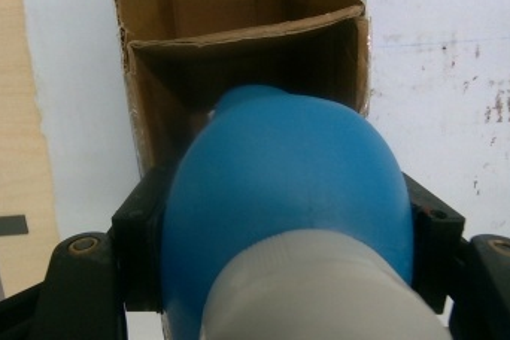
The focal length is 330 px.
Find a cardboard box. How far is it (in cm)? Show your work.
Position in the image: (216, 36)
Edges: (125, 77), (368, 45)
Span in pixels = sqrt((368 - 125)**2 + (77 - 45)**2) = 245 px
True span ~ 10.1 cm
Distance = focal length * true span / span in pixels = 330 * 10.1 / 245 = 13.6 cm
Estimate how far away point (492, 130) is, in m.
0.310
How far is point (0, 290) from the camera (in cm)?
105.7
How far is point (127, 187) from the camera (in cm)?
31.7
